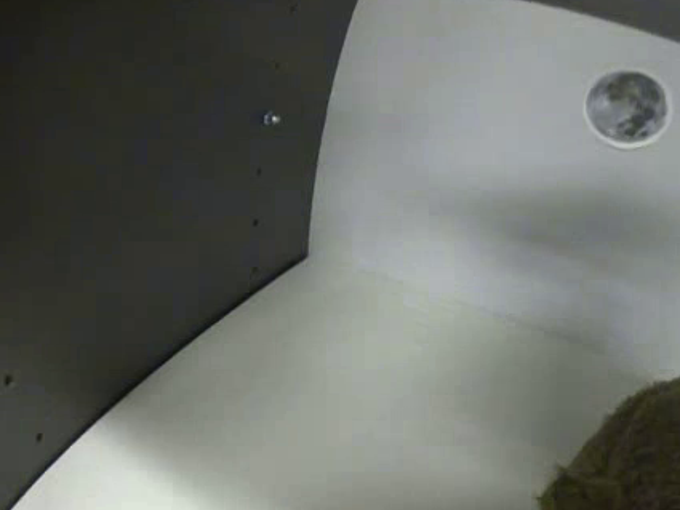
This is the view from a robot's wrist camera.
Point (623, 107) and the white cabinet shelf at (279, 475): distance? Between point (623, 107) and the white cabinet shelf at (279, 475), the distance is 26.1 centimetres.
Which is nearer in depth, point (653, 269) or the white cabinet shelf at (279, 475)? Of the white cabinet shelf at (279, 475) and point (653, 269), the one nearer the lens is the white cabinet shelf at (279, 475).
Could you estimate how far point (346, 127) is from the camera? Looking through the camera, point (346, 127) is about 34.0 centimetres away.
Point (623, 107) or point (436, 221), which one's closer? Of point (436, 221) and point (623, 107), the shallower in depth is point (623, 107).
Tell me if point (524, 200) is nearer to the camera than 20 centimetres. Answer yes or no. no
